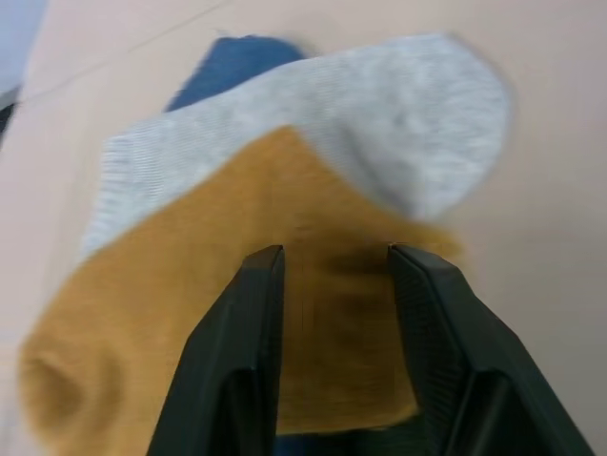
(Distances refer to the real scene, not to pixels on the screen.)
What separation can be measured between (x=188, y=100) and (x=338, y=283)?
4.67 inches

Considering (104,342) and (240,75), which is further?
(240,75)

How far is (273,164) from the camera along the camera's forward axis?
4.63 inches

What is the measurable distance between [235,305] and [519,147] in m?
0.102

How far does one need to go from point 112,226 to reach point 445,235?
4.93 inches

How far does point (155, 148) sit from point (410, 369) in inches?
5.27

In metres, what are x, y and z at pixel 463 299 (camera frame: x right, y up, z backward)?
(0.030, -0.013, -0.071)

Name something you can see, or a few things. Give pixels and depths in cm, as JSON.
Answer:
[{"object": "mustard sock", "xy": [196, 257], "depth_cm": 13.0}]

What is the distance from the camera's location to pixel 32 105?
1.048ft

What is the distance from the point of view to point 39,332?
0.133 metres

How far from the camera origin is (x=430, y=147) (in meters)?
0.121

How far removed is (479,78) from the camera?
12.5 cm

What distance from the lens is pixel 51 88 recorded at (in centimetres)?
31.3

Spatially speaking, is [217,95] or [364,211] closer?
[364,211]

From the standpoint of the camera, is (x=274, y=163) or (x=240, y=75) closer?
(x=274, y=163)

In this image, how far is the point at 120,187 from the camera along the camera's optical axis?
0.528 ft

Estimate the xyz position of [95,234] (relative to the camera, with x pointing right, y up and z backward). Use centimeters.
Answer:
(-8.6, -0.3, -15.6)

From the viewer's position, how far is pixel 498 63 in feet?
0.433
